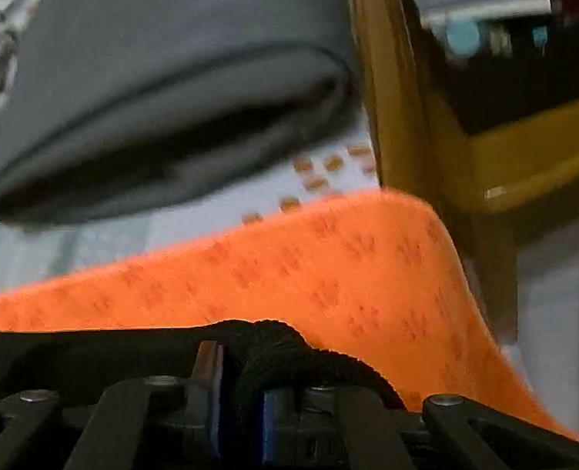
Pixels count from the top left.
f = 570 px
How far away does the orange mat at pixel (299, 263) sit from the point where this was shot? 205 mm
How far away does the box at pixel (553, 40) sit from the point where this was shot? 525 mm
How far away does the surface at (38, 45) sit from the point where this was shot? 315 mm
How far away does the surface at (433, 215) sit from the point where this was shot? 209 mm
How far away does the surface at (284, 435) sit from the point where this was shot? 93 mm
